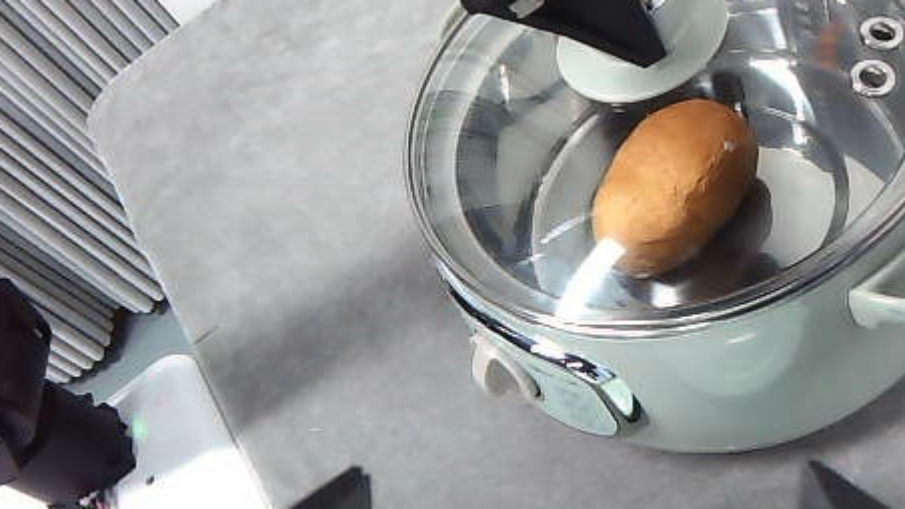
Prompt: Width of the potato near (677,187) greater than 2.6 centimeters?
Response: Yes

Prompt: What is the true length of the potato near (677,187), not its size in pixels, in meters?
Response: 0.082 meters

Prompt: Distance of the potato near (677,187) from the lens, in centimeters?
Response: 40.2 centimeters

